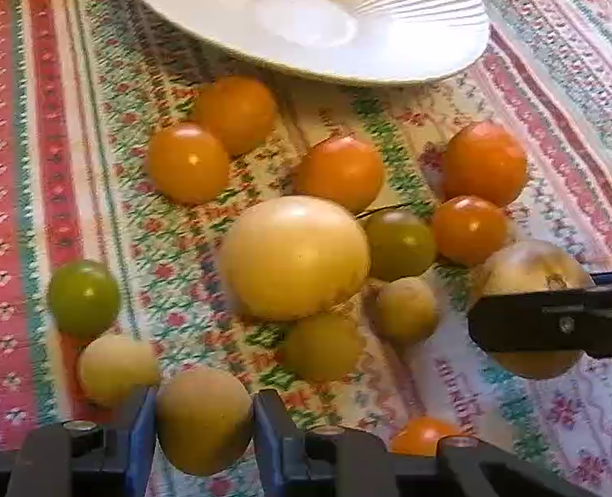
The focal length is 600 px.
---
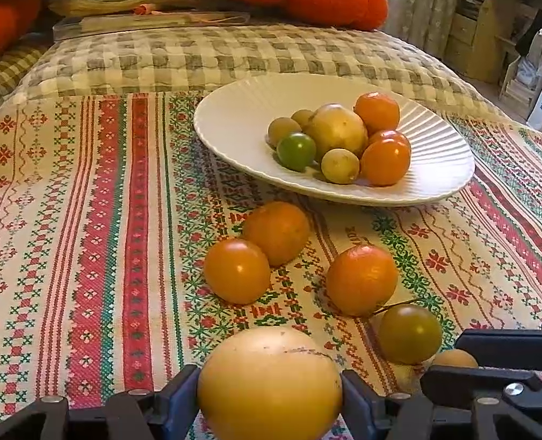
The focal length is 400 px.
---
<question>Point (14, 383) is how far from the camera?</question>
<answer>The distance between the lens and point (14, 383) is 157 millimetres.</answer>
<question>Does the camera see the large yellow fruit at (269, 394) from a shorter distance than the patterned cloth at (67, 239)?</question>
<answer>yes</answer>
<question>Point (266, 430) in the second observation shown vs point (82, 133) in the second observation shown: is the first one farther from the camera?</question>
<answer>no</answer>
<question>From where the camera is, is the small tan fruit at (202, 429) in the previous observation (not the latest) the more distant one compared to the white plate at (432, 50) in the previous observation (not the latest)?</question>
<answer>no</answer>
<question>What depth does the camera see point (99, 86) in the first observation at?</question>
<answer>Point (99, 86) in the first observation has a depth from the camera of 289 millimetres.</answer>
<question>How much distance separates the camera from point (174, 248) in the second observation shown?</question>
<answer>Relative to the camera, point (174, 248) in the second observation shown sits at a depth of 241 millimetres.</answer>
